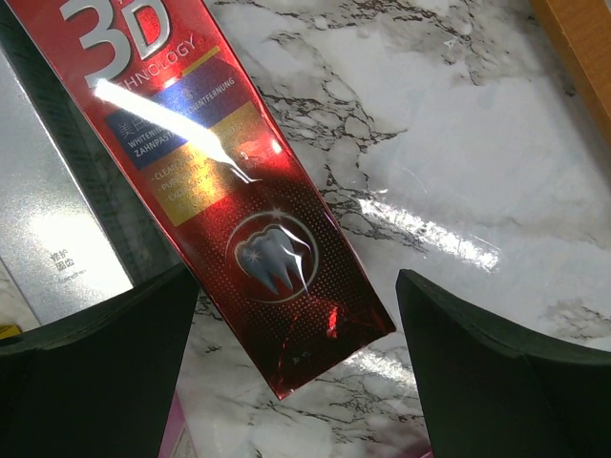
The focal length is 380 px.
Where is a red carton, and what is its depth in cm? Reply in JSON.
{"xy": [151, 71], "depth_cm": 12.7}
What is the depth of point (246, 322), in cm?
13.8
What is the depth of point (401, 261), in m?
0.18
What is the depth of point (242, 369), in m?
0.18
